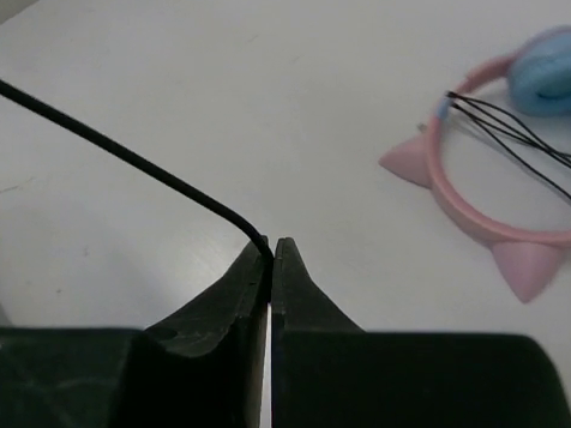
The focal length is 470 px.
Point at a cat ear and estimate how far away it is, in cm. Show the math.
Pixel: (529, 265)
Endpoints: (505, 277), (553, 247)
Span in the image = sqrt((553 - 505)**2 + (277 - 247)**2) = 57 px
Actual span ~ 4.1 cm
Distance = focal length * actual span / span in the image = 470 * 4.1 / 57 = 33.8 cm
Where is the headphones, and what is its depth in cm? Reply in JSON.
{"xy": [566, 71], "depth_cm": 38.4}
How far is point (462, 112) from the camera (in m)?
0.456
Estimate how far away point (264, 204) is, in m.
0.433
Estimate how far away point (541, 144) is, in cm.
41.7
